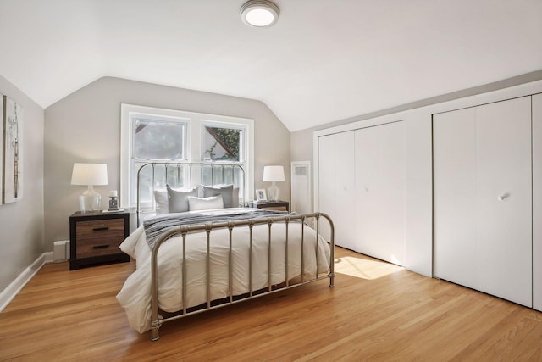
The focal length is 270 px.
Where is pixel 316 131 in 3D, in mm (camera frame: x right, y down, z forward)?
(774, -840, 4598)

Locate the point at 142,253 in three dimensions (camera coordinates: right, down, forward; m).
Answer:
(-1.15, 0.66, 2.42)

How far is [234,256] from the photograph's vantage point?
2.16 m

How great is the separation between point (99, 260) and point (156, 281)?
1.99 meters

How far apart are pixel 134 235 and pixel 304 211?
288cm

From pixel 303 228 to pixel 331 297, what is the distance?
672 mm

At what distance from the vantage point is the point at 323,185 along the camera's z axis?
14.9 feet

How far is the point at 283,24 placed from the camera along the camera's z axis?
8.03 feet

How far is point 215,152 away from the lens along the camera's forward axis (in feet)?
15.1

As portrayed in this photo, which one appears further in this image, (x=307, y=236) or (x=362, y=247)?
(x=362, y=247)

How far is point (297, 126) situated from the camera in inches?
197

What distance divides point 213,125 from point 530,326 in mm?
4364

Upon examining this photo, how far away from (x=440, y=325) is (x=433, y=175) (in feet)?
5.25

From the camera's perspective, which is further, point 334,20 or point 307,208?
point 307,208

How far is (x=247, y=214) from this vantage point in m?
2.94

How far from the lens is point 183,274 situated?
6.22 ft

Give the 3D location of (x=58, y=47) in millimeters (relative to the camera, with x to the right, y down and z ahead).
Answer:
(-1915, -1195, 2418)

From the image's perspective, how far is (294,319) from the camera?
2.10 metres

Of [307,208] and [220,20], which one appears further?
[307,208]

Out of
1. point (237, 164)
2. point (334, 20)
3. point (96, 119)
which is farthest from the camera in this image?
point (237, 164)

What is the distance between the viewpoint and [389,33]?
8.32ft

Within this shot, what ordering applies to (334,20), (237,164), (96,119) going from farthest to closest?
(237,164) > (96,119) > (334,20)

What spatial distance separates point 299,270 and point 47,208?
326cm
